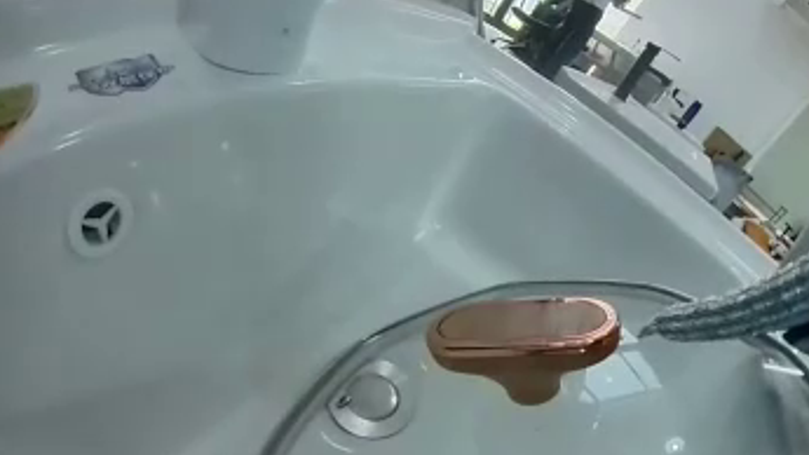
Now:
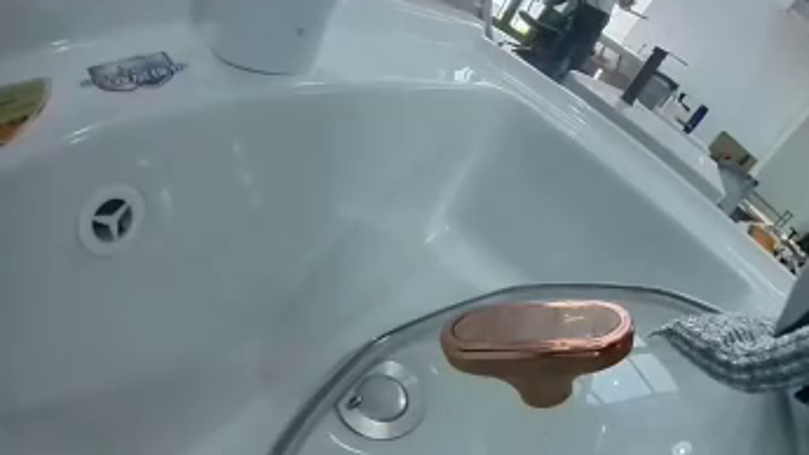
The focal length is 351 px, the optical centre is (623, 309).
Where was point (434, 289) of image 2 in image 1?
[425, 287]
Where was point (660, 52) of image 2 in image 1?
[653, 48]
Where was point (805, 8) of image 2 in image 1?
[799, 3]
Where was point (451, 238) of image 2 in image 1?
[441, 235]
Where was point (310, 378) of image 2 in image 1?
[302, 378]
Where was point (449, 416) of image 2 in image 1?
[438, 414]
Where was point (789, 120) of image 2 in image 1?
[783, 116]
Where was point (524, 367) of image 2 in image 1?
[511, 364]
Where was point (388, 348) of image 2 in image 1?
[378, 347]
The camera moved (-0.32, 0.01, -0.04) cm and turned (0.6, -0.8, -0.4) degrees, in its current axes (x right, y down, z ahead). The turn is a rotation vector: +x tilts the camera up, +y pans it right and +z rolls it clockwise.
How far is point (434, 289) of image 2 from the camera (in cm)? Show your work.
Match in image 1: (425, 287)
Lens distortion: too large to triangulate
Depth ≈ 28.5 cm
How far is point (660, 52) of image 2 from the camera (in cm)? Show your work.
Match in image 1: (653, 48)
Lens distortion: too large to triangulate
Depth ≈ 85.1 cm
